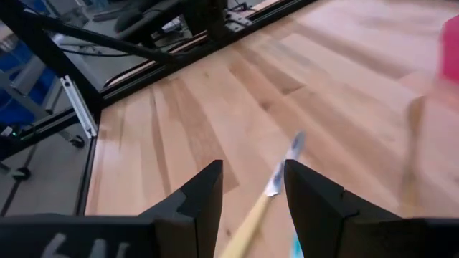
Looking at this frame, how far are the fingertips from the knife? 6.6 in.
